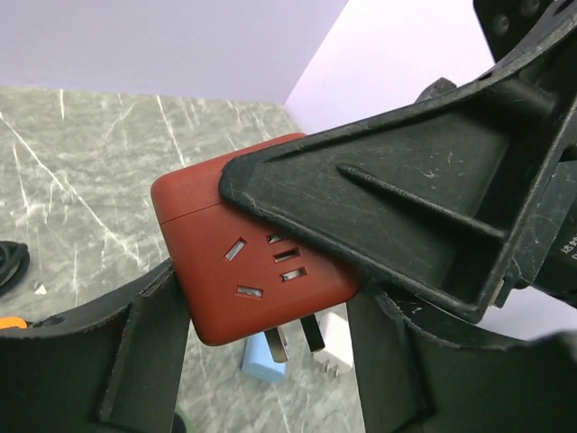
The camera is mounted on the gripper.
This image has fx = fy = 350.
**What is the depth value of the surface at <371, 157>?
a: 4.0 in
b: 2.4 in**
a: 4.0 in

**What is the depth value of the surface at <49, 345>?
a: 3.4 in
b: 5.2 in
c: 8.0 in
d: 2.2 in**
d: 2.2 in

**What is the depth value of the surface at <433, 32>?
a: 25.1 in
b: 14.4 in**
a: 25.1 in

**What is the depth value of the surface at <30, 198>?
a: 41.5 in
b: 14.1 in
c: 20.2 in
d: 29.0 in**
b: 14.1 in

